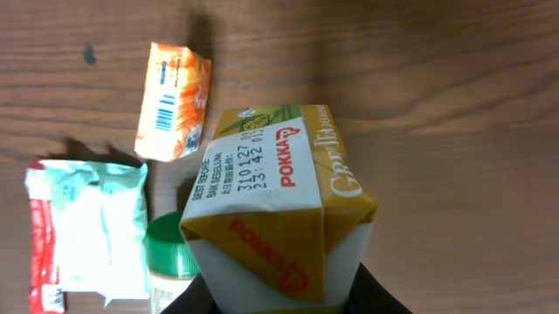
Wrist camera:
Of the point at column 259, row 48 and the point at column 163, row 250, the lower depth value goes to the point at column 163, row 250.
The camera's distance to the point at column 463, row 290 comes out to 251 mm.
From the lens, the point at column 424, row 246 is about 245 mm away.
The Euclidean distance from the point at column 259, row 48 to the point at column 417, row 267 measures 230 mm.
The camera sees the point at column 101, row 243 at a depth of 230 mm.
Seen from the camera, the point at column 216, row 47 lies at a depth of 221 mm.
